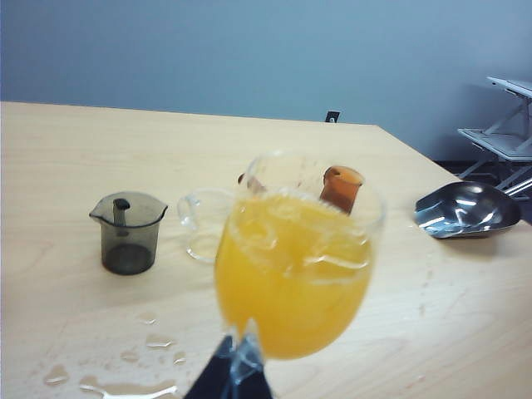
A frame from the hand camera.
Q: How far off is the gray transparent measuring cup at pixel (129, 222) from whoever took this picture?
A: 15.0 inches
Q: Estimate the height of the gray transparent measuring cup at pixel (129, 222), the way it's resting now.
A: 2.4 inches
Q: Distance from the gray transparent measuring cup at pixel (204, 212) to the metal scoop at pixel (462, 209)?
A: 17.0 inches
